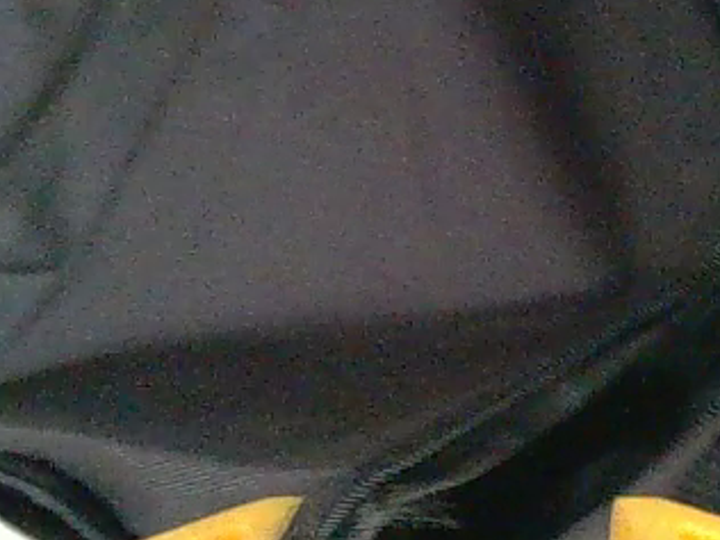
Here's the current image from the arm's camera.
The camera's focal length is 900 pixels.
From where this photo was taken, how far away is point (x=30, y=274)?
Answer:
285 mm.
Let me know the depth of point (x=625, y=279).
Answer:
224 mm.
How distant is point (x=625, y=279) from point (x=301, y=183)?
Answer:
94 mm.
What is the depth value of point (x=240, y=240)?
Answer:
263 mm.
